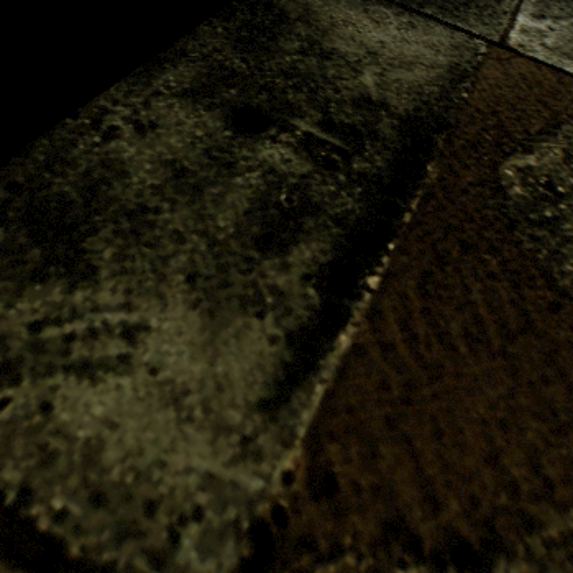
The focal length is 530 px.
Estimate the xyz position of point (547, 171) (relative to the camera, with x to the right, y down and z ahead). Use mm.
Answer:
(1550, -708, 3258)

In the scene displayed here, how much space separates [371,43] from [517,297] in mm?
2180

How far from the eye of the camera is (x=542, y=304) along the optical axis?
2610mm

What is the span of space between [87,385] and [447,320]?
1530 millimetres

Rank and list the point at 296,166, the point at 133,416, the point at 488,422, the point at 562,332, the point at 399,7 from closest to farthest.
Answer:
the point at 133,416 → the point at 488,422 → the point at 562,332 → the point at 296,166 → the point at 399,7

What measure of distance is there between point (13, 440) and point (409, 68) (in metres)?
3.30

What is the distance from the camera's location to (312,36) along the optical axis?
3.60 metres

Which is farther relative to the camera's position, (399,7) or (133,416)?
(399,7)

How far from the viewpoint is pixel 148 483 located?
1.73 m

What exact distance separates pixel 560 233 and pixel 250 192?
169 cm

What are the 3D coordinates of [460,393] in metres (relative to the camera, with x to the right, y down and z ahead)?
(0.68, 0.41, 2.22)

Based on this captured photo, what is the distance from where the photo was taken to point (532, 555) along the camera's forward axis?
6.33 ft

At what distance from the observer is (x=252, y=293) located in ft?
7.36

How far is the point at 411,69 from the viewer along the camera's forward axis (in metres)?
3.62

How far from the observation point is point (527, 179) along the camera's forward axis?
3165 mm

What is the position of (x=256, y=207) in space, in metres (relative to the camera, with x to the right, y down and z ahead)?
(-0.15, -0.39, 2.53)

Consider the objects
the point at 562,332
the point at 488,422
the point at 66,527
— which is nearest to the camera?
the point at 66,527

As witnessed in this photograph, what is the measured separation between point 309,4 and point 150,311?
2984 millimetres

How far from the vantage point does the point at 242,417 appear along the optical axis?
1933 millimetres

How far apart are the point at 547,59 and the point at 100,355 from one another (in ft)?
13.3

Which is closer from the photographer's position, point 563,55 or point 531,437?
point 531,437

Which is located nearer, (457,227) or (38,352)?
(38,352)

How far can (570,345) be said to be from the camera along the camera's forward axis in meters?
2.50
